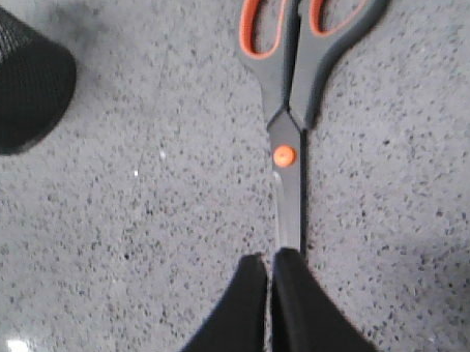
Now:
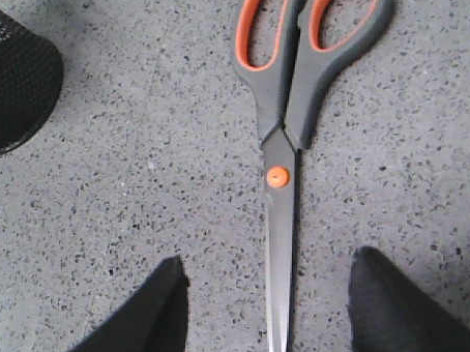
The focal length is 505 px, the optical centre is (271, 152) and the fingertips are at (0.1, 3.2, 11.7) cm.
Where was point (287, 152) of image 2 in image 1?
[293, 133]
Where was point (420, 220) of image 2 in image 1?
[425, 188]
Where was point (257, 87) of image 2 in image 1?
[261, 73]
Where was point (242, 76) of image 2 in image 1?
[247, 64]
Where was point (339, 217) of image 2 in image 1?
[345, 191]
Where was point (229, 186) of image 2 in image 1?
[238, 169]
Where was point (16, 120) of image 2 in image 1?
[32, 120]
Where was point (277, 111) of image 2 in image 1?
[282, 95]
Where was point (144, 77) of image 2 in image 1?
[153, 72]
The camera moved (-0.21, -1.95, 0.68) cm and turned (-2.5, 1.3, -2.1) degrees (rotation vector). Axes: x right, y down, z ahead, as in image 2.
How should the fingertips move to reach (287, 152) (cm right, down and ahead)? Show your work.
Same point in image 1: (293, 133)
Lens distortion: small
Without the rotation = (293, 133) rotated by (2.5, -1.3, 2.1) degrees = (283, 112)
Disparity in y = 112 - 152 = -40 px
Pixels from centre = 112 - 152 = -40 px
Depth = (focal length · move down - pixels from centre · move ahead) / disparity = (505 · (-1.95) - (-40) · 0.68) / (-40) = (-984.75 - (-27.2)) / (-40) = -957.55 / (-40) = 23.9 cm
Right of the camera = (x - centre x) · depth / focal length = (287 - 271) · 23.9 / 505 = 0.8 cm
Down from the camera = (y - centre y) · depth / focal length = (152 - 152) · 23.9 / 505 = 0.0 cm
From the fingertips = (right, down, depth) - fingertips = (0.8, 0.0, 23.9) - (0.1, 3.2, 11.7) = (0.7, -3.2, 12.2) cm
Between the fingers? no
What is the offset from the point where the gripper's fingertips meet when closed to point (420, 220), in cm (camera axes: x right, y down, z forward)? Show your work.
Same point in image 1: (425, 188)
Lens distortion: small
Without the rotation = (425, 188) rotated by (2.5, -1.3, 2.1) degrees = (411, 171)
Disparity in y = 171 - 220 = -49 px
Pixels from centre = 171 - 152 = 19 px
Depth = (focal length · move down - pixels from centre · move ahead) / disparity = (505 · (-1.95) - 19 · 0.68) / (-49) = (-984.75 - 12.92) / (-49) = -997.67 / (-49) = 20.4 cm
Right of the camera = (x - centre x) · depth / focal length = (420 - 271) · 20.4 / 505 = 6.0 cm
Down from the camera = (y - centre y) · depth / focal length = (220 - 152) · 20.4 / 505 = 2.7 cm
From the fingertips = (right, down, depth) - fingertips = (6.0, 2.7, 20.4) - (0.1, 3.2, 11.7) = (5.9, -0.5, 8.7) cm
Between the fingers? no
